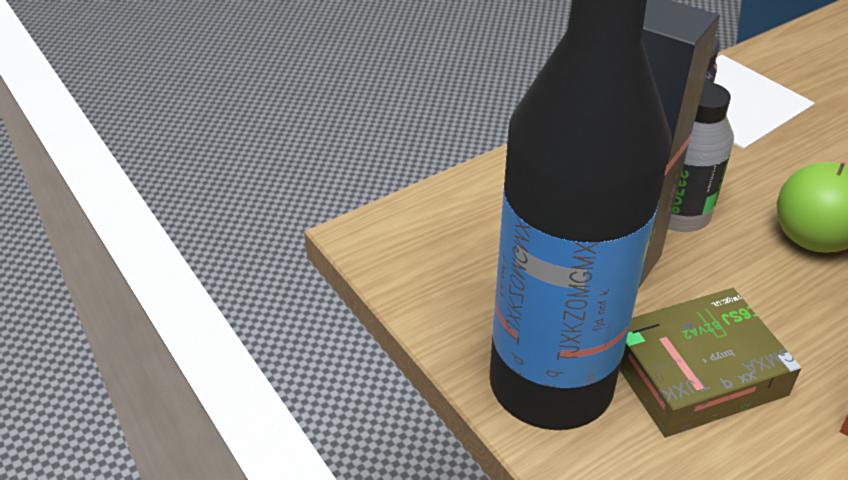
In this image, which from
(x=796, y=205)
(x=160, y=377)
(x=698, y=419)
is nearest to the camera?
(x=160, y=377)

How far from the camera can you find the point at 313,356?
5.838ft

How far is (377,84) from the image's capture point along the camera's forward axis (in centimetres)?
244.9

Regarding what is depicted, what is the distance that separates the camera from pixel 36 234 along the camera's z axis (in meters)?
2.028

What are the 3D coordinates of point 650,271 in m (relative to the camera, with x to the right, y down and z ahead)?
(0.153, 0.021, 0.627)

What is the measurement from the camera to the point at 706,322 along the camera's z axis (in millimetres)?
558

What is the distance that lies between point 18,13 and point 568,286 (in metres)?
2.680

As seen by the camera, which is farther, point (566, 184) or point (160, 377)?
point (566, 184)

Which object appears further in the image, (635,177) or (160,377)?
(635,177)

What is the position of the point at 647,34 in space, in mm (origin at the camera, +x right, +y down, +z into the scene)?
(121, -111, 500)

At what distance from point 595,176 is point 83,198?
211 mm

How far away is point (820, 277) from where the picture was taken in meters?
0.624

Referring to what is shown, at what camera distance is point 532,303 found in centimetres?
47.1

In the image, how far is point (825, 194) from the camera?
60.5 cm

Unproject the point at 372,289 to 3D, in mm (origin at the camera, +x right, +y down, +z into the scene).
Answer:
(-34, 33, 616)

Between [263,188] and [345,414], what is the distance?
673mm

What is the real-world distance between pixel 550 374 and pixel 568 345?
0.026 m

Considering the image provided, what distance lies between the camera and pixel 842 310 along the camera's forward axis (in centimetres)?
60.3

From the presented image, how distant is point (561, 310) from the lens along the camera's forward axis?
0.465m

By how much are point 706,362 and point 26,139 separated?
381 millimetres

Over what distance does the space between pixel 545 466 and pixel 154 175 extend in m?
1.821

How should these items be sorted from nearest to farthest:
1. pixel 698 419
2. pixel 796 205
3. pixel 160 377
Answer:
pixel 160 377
pixel 698 419
pixel 796 205
